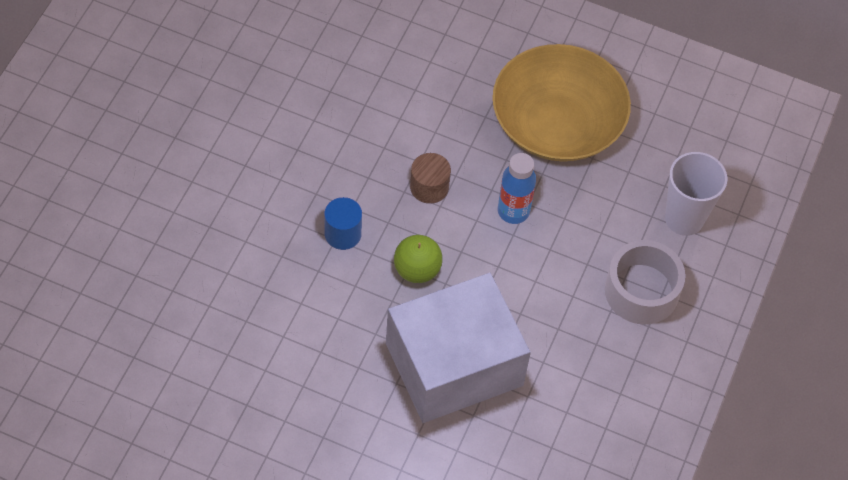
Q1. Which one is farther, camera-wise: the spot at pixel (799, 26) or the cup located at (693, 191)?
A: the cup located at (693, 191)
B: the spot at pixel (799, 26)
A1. B

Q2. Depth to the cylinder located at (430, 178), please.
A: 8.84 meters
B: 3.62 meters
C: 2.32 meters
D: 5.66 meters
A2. C

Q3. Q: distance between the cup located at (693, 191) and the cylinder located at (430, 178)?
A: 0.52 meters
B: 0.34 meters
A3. B

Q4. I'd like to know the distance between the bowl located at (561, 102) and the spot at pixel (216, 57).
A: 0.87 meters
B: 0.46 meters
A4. B

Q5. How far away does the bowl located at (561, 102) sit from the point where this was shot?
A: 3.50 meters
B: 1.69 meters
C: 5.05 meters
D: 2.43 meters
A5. D

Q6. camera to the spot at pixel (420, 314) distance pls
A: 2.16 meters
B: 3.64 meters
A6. A

